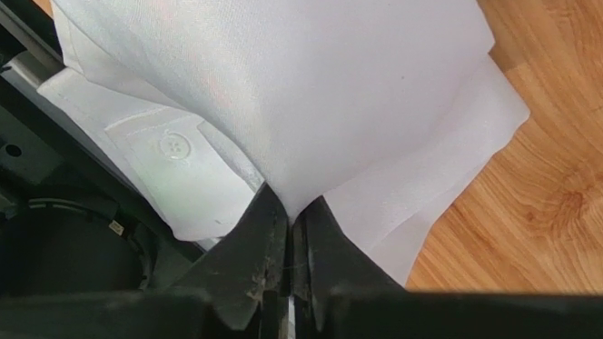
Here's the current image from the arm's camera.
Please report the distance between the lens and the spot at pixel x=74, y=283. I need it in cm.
21.1 cm

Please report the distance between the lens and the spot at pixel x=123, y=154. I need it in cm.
22.8 cm

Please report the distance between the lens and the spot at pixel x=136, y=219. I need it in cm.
24.6 cm

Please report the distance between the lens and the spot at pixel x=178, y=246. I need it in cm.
26.6 cm

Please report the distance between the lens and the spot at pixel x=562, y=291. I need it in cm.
28.0 cm

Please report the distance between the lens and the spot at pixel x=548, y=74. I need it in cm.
20.4 cm

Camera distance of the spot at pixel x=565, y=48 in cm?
19.7 cm

